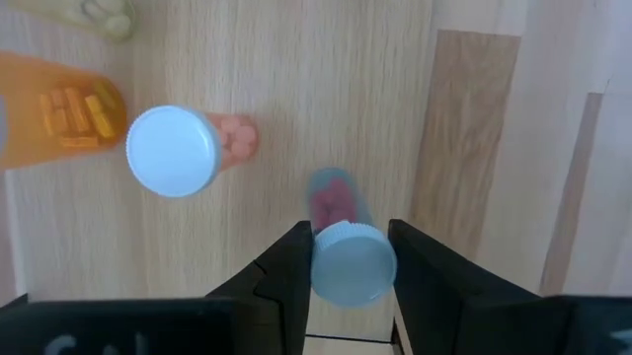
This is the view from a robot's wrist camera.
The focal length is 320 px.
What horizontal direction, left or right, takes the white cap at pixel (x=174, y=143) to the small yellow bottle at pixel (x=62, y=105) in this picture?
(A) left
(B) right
(A) left

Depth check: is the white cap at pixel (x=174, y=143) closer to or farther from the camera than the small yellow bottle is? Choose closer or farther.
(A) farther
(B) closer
(B) closer

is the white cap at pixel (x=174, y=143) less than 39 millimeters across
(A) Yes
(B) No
(A) Yes

